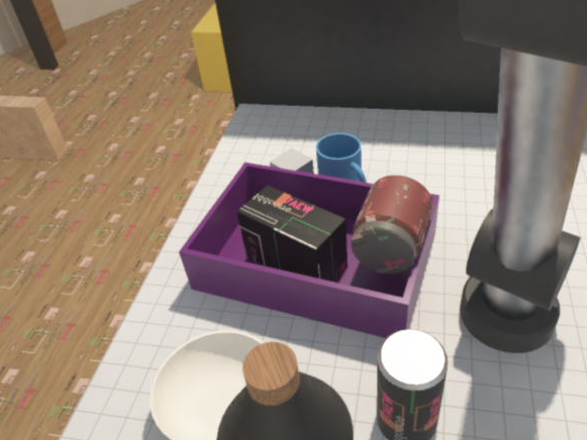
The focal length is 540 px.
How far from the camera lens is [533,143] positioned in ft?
1.304

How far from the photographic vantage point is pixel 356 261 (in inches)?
30.06

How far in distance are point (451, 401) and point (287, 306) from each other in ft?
0.748

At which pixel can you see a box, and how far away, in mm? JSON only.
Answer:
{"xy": [293, 235], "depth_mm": 681}

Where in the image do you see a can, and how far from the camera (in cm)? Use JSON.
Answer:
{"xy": [409, 387], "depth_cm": 48.8}

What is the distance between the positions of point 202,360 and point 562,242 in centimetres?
42.6

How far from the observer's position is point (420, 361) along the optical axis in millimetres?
503

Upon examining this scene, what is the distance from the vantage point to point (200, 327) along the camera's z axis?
710 mm

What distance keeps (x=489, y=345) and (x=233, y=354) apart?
30.5 cm

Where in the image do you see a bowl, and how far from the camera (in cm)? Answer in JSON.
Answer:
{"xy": [199, 387], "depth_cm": 64.1}

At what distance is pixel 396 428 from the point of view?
0.543 m

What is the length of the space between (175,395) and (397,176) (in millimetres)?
372

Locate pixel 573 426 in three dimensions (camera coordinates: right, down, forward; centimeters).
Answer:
(29.6, 21.9, 56.5)

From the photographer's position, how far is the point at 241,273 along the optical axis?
69.0 centimetres

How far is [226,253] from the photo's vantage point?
2.624 feet

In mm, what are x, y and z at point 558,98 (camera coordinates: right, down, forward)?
(178, -82, 355)

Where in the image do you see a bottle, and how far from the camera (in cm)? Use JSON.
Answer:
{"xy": [286, 439], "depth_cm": 30.8}

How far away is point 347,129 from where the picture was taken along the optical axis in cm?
101.7
